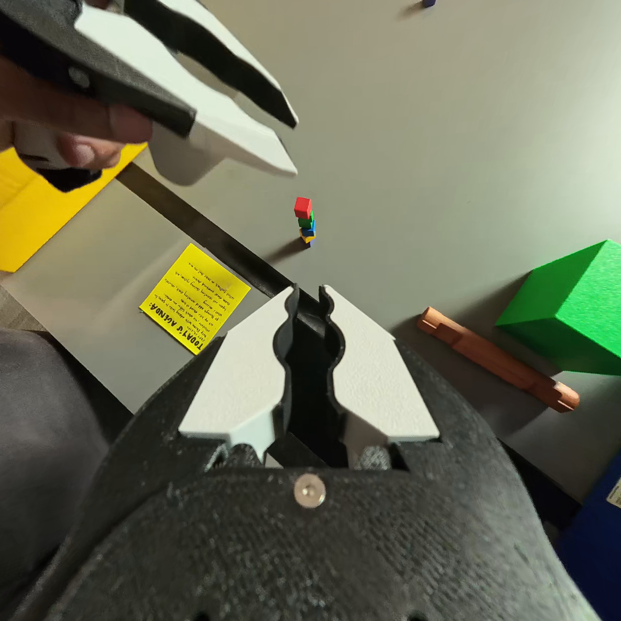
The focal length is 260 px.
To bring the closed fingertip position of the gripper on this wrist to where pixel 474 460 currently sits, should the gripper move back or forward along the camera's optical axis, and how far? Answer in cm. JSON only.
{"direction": "back", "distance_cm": 9.4}

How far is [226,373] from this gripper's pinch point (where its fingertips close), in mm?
84

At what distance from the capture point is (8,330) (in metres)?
0.247

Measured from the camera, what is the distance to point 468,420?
0.219 ft

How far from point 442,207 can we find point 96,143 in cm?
25.1

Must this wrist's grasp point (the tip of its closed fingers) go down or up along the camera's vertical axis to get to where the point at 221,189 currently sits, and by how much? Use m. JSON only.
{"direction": "up", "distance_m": 0.106}

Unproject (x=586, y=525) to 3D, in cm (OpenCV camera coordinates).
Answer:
(19.0, 14.8, 17.9)

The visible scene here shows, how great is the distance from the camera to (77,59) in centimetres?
8.5

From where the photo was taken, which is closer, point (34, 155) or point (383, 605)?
point (383, 605)

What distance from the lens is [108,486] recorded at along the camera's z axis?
0.054 metres

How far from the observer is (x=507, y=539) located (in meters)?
0.044

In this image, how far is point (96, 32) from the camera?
92 millimetres

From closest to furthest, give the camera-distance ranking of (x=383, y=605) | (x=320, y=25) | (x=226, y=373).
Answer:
(x=383, y=605) < (x=226, y=373) < (x=320, y=25)

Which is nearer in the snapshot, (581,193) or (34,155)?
(34,155)

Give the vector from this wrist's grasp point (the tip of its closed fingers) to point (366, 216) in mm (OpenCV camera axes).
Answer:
(51, -72, 87)

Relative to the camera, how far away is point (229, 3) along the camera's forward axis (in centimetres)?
29.0

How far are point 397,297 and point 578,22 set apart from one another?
31.7cm

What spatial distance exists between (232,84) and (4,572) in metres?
0.308

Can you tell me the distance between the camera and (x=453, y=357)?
21.5 cm

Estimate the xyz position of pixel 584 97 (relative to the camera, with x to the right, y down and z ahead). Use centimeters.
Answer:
(24.8, -19.3, 23.6)

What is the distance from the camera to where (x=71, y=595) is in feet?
0.127

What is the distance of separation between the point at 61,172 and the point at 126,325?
0.436ft

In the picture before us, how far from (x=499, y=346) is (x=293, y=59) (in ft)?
1.126

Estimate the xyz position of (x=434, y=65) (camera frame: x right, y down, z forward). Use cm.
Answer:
(12.1, -24.0, 25.5)

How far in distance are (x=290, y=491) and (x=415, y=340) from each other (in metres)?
0.193

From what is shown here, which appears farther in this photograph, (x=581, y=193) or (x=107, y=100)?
(x=581, y=193)

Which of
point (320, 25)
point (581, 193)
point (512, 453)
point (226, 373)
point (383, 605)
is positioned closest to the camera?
point (383, 605)
